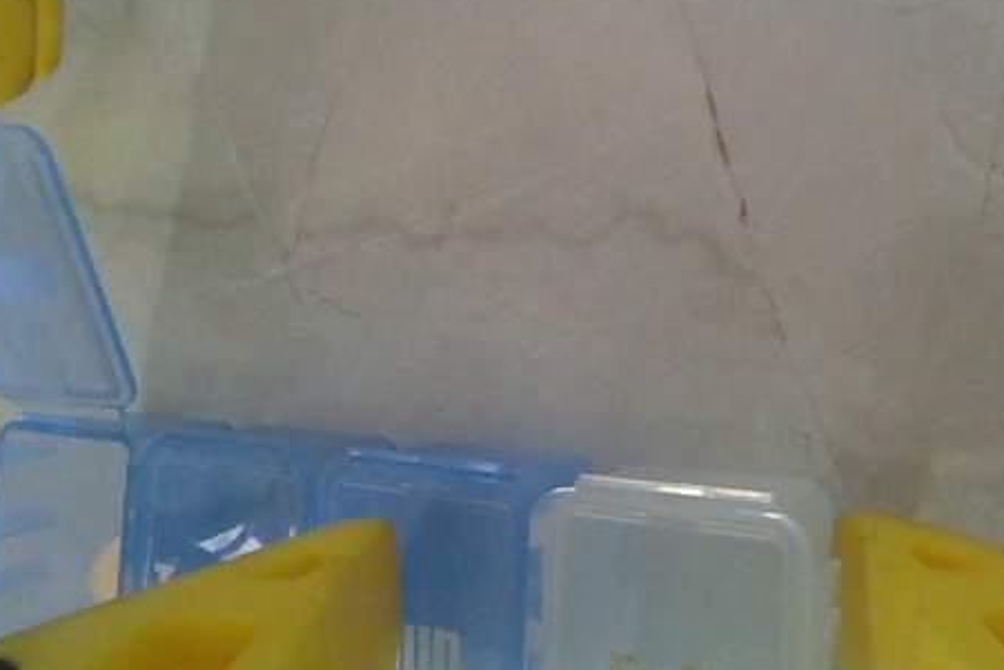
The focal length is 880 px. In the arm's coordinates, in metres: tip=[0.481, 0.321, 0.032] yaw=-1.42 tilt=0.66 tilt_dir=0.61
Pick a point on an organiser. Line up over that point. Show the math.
Organiser: pixel (682, 590)
Going straight down, the gripper lands at: (613, 566)
Gap right in the picture ~ 0.009 m
Gap up in the picture ~ 0.000 m
Picture right, in the arm's axes = (cos(yaw), sin(yaw)) = (cos(-1.42), sin(-1.42)) = (0.150, -0.989)
Picture up, in the arm's axes = (-sin(yaw), cos(yaw)) = (0.989, 0.150)
Move = gap right * picture right + gap up * picture up = 0.009 * (0.150, -0.989) + 0.000 * (0.989, 0.150) = (0.001, -0.009) m
Goal = tip + move = (0.481, 0.321) + (0.001, -0.009) = (0.482, 0.312) m
Distance to move = sqrt(0.001**2 + (-0.009)**2) = 0.009 m
Already lined up (within 0.02 m)? 0.009 < 0.02, so yes
